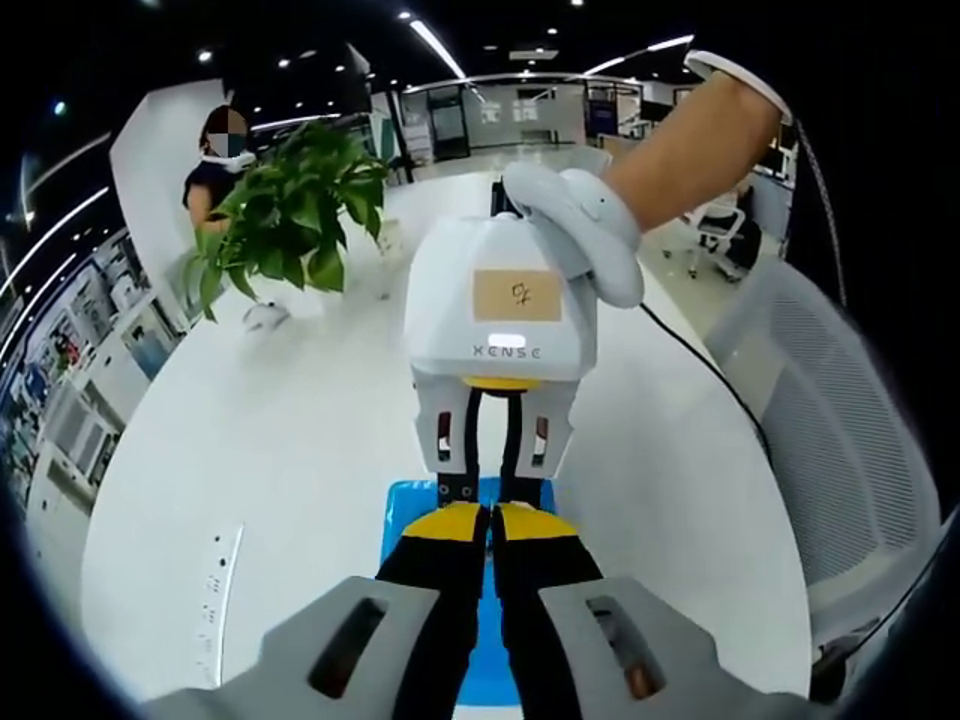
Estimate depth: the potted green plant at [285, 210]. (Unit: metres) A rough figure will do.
0.32 m
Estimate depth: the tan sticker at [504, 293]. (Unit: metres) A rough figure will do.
0.09 m
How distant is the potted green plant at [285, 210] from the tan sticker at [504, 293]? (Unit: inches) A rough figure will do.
16 in
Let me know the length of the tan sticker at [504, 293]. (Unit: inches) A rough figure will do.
1 in
